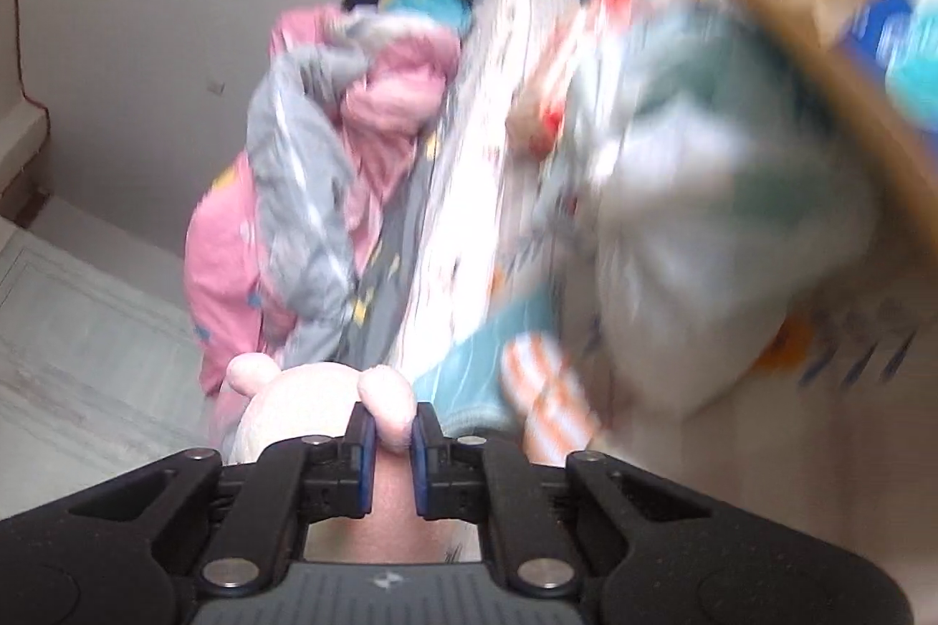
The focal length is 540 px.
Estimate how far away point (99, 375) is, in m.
2.73
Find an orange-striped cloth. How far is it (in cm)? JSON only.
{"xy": [537, 375], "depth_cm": 33.1}
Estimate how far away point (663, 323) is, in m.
0.22
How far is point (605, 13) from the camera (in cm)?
47.6
